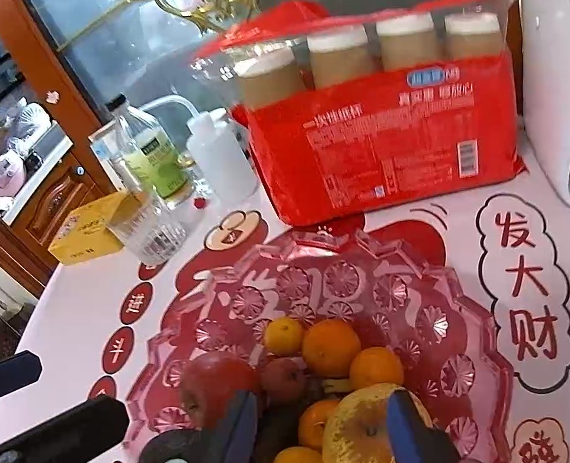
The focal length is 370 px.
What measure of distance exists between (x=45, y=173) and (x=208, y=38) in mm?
1179

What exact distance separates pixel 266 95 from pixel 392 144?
0.125m

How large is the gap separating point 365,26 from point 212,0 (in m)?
0.252

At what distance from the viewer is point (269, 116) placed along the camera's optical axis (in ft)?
1.039

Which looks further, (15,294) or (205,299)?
(15,294)

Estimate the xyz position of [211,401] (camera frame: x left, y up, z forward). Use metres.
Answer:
(0.051, -0.110, 0.217)

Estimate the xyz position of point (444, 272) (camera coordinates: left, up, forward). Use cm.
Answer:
(-10.6, -2.5, 22.5)

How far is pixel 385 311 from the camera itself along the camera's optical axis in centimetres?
26.6

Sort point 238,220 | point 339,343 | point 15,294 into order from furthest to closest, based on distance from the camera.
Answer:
point 15,294 > point 238,220 > point 339,343

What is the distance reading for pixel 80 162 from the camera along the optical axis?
1.442 metres

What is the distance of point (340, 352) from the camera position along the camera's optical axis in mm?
247

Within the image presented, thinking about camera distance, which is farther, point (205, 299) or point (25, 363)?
point (205, 299)

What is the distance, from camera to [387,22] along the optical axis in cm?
28.2

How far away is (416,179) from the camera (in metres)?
0.354

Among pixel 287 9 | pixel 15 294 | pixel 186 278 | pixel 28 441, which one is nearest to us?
pixel 28 441

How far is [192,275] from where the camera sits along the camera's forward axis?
0.425 m

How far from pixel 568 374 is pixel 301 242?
0.243 m

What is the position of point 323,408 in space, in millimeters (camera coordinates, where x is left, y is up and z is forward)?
(-24, -117, 220)

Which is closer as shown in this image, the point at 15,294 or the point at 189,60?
the point at 189,60

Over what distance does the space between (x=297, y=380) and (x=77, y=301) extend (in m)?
0.425

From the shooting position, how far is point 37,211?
1210 mm

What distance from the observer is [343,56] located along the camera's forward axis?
29.4cm

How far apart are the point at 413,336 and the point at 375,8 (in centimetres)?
39.7
